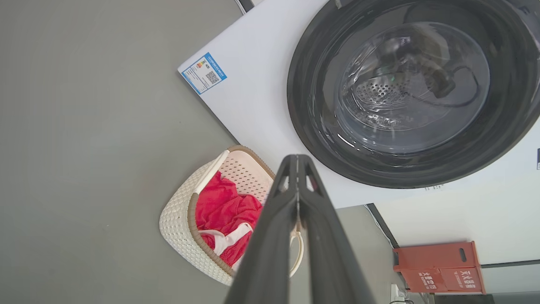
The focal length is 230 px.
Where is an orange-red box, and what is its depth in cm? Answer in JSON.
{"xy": [437, 266], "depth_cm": 134.1}
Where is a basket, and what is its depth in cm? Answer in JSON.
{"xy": [180, 219], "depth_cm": 41.3}
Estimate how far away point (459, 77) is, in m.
0.482
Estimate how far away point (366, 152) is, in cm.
60.9
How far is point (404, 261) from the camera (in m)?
1.455
